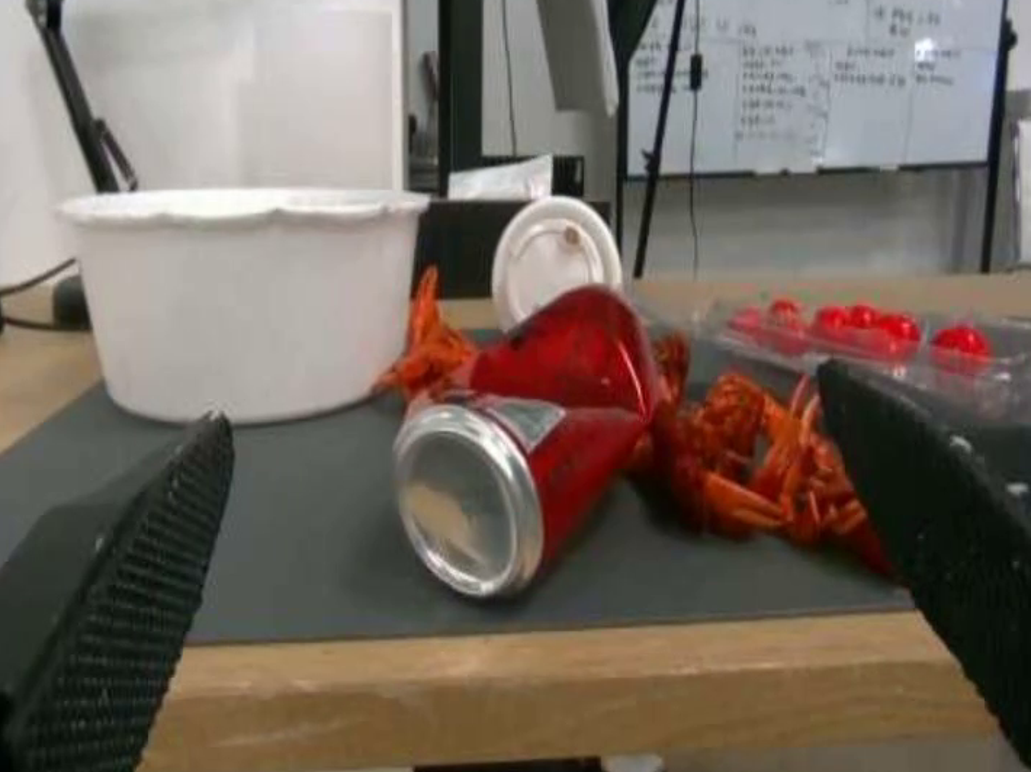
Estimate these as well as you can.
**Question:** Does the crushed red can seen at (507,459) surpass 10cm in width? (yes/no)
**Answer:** no

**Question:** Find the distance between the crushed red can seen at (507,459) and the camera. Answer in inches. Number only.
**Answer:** 7.9

